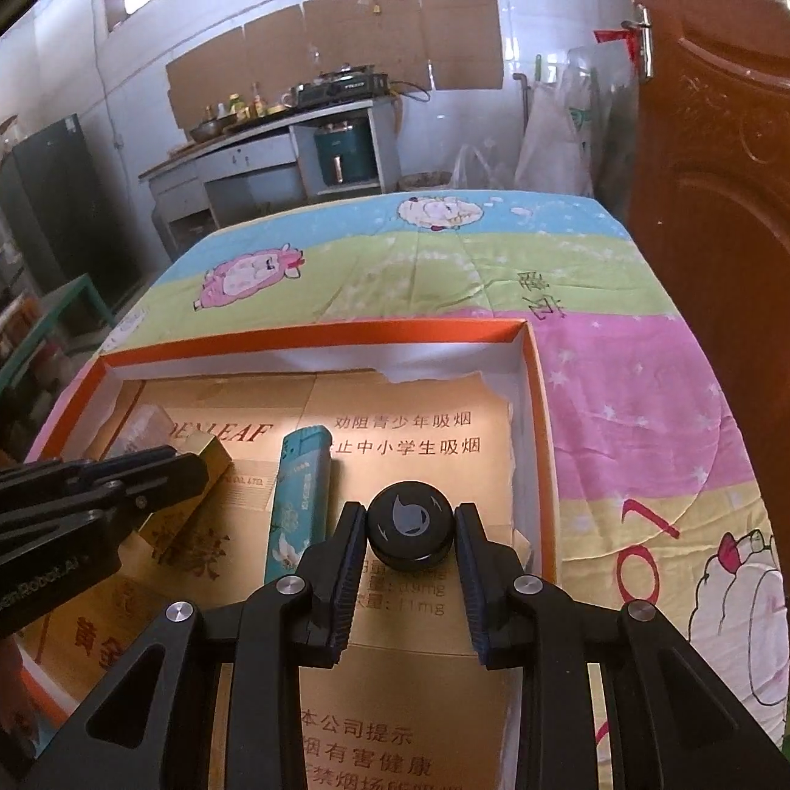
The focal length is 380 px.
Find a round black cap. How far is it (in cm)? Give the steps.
Position in the image: (408, 519)
Endpoints: (410, 481), (410, 571)
Apparent size = 571 − 481 = 90 px
Physical size ≈ 3.0 cm
Depth = focal length × physical size / apparent size = 380 × 3.0 / 90 = 12.7 cm
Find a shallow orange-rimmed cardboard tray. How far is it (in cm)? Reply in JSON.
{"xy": [408, 711], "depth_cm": 9.6}
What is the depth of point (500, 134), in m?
1.361
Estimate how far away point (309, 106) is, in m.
0.995
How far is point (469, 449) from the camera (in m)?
0.156
